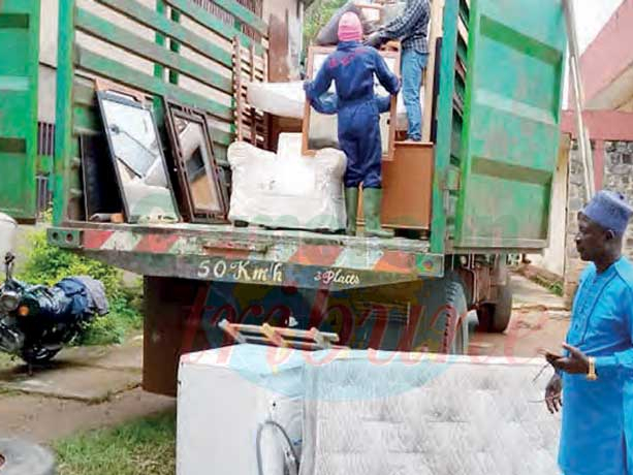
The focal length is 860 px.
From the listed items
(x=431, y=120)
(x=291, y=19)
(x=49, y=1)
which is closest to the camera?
(x=431, y=120)

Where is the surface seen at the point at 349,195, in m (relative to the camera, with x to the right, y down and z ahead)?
(0.18, -0.23, 4.70)

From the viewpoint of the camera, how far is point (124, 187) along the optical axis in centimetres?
469

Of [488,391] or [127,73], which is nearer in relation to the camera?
[488,391]

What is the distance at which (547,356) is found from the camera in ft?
8.66

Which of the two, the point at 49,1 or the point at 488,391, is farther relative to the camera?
the point at 49,1

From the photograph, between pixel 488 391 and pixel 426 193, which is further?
pixel 426 193

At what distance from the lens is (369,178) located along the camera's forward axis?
463cm

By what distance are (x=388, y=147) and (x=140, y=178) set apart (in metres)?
1.42

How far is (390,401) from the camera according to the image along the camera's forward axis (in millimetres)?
3484

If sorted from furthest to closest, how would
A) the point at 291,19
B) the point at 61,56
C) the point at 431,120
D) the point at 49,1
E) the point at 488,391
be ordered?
the point at 291,19, the point at 49,1, the point at 431,120, the point at 61,56, the point at 488,391

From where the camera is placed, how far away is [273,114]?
6.28 meters

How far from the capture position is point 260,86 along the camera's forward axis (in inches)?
238

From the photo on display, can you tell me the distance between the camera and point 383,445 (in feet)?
11.2

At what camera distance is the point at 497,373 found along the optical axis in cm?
362

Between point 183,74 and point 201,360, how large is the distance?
109 inches

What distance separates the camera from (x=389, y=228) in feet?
15.5

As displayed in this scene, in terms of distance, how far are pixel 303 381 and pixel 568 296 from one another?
378 inches

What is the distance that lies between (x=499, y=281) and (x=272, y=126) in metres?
2.29

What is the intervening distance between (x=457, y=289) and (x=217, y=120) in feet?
8.29

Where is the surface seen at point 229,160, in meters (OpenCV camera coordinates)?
(-0.47, -0.41, 4.63)

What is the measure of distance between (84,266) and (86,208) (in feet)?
13.3

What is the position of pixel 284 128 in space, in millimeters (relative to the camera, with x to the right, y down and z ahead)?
(-241, -822, 6469)
